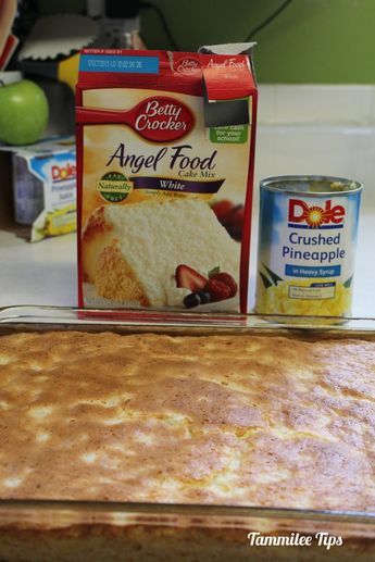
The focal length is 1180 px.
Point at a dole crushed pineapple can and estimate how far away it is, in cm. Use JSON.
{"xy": [307, 245], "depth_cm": 91.9}
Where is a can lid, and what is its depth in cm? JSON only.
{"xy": [311, 185], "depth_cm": 98.6}
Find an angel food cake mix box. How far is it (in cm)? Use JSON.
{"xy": [165, 179], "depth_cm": 93.1}
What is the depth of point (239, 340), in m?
0.89
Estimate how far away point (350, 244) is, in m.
0.93
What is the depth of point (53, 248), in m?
1.16
